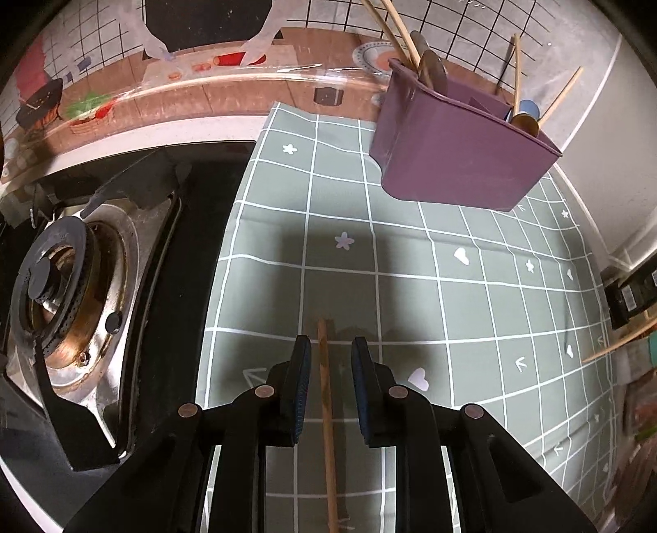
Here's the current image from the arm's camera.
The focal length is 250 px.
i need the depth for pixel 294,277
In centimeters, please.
15.9 centimeters
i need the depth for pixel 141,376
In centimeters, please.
11.1 centimeters
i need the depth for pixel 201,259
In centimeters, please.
15.4 centimeters
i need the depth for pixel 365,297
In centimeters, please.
16.2 centimeters
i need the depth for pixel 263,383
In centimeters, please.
12.5 centimeters
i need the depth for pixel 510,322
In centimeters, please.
16.9 centimeters
